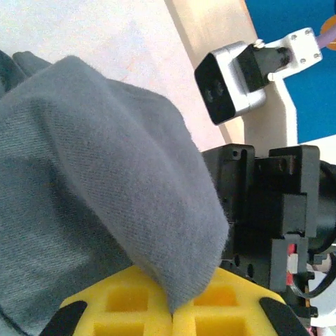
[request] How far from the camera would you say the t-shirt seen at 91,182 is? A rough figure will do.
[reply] 7 cm
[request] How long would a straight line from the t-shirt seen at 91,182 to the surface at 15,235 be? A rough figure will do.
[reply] 3 cm
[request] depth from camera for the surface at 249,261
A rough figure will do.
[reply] 13 cm
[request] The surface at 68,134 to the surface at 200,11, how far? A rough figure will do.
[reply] 61 cm
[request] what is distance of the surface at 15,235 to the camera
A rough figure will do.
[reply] 8 cm
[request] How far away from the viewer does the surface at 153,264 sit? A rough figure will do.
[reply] 7 cm
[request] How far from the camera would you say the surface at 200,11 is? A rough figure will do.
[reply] 58 cm
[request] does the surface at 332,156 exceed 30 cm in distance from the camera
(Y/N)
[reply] Y
